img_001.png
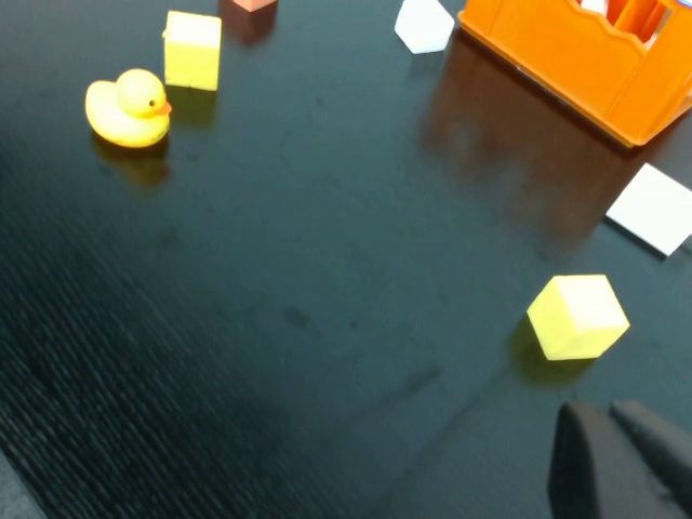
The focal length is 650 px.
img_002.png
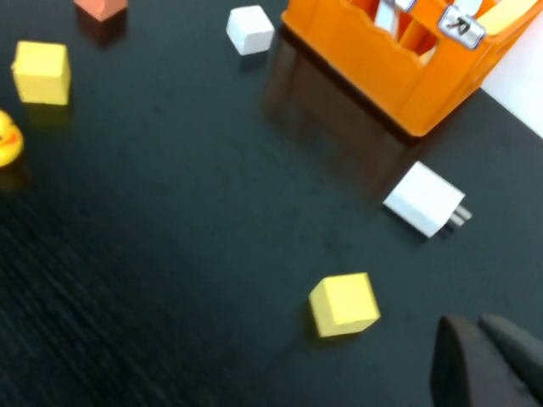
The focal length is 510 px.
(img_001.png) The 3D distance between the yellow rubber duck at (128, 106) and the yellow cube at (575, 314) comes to eleven inches.
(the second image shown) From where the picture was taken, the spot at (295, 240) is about seventeen inches away.
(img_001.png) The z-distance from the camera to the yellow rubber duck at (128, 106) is fifteen inches.
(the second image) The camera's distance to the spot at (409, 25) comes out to eighteen inches.
